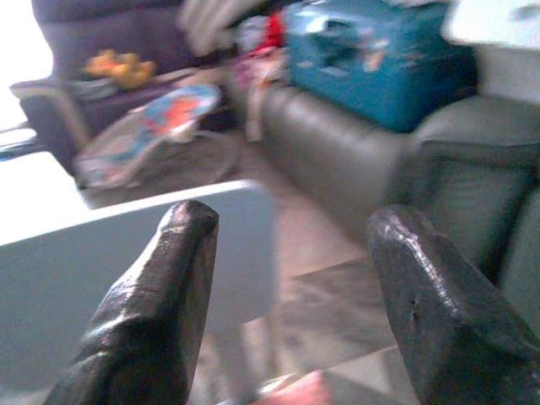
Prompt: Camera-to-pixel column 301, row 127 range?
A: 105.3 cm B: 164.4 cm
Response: A: 105.3 cm

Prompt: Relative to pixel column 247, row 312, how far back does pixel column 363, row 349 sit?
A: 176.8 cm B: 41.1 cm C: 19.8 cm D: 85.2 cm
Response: B: 41.1 cm

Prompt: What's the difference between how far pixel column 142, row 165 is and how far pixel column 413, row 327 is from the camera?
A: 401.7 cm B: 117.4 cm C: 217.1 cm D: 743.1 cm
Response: B: 117.4 cm

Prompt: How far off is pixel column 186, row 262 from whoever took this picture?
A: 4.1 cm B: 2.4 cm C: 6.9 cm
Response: C: 6.9 cm

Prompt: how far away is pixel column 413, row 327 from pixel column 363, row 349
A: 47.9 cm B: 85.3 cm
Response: B: 85.3 cm

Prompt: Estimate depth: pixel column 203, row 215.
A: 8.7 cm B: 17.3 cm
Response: A: 8.7 cm

